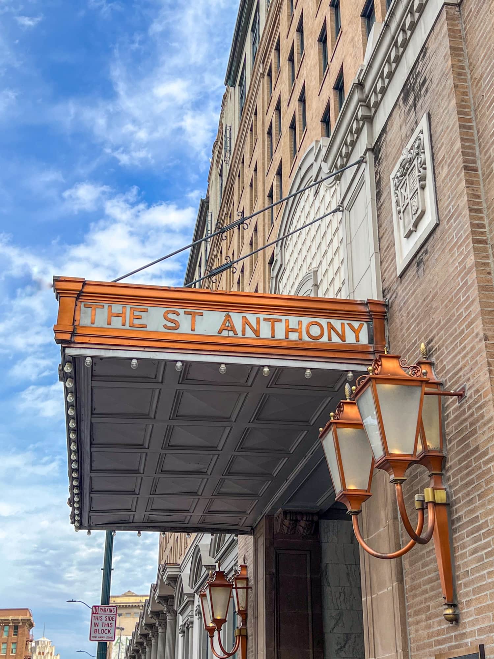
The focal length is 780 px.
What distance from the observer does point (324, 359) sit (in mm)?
9625

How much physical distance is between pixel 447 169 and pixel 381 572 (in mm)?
4695

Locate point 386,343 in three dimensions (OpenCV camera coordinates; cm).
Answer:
(175, 18, 981)

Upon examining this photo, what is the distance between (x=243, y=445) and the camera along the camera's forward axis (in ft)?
42.7

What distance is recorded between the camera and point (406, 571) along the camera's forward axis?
8.57 metres

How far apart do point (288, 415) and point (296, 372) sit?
1.92m

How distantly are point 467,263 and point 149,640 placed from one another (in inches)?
1919

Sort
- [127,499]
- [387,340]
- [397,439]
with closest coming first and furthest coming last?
[397,439] < [387,340] < [127,499]

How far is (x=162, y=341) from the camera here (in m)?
9.33

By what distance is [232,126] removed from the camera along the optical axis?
37.1 meters

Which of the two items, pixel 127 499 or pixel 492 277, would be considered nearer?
pixel 492 277

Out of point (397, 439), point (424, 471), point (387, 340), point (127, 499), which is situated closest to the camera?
point (397, 439)

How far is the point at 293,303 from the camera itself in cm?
974

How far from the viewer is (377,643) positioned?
30.2ft

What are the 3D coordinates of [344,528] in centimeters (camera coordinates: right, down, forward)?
(202, 412, 1623)

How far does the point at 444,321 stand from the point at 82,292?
13.7 feet

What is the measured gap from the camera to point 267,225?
25.3m

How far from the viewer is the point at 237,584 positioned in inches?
683

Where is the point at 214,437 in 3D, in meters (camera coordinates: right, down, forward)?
(-0.52, 1.75, 12.67)

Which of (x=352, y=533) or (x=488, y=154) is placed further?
(x=352, y=533)

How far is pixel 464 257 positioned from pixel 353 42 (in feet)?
31.0

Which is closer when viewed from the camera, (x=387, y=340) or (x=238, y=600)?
(x=387, y=340)

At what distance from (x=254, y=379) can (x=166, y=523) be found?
27.1ft
